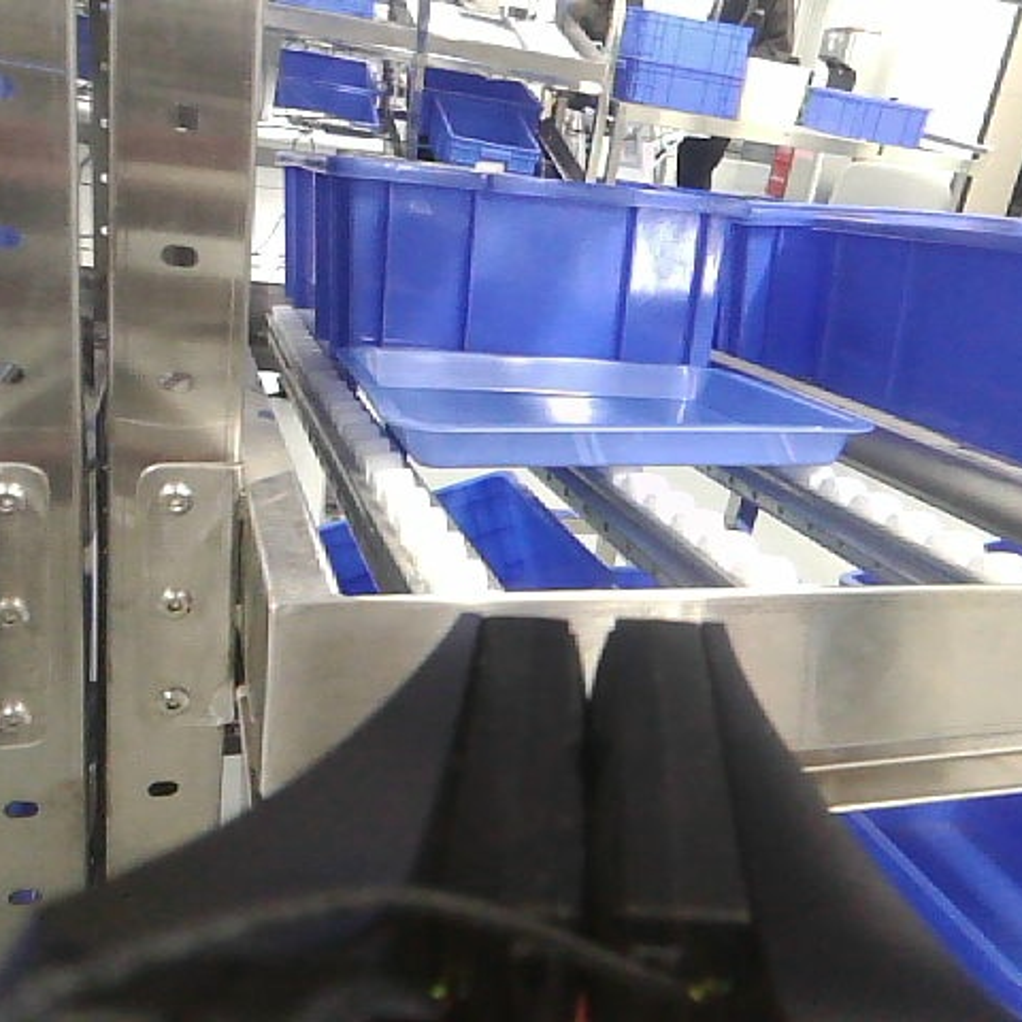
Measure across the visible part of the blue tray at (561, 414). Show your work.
Real size ~ 34.1 cm
Edge pixels: (375, 404), (862, 432)
Apparent size = sqrt((862 - 375)**2 + (432 - 404)**2) = 488 px
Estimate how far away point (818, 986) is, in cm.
6.4
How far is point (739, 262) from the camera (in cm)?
98.5
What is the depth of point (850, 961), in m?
0.066
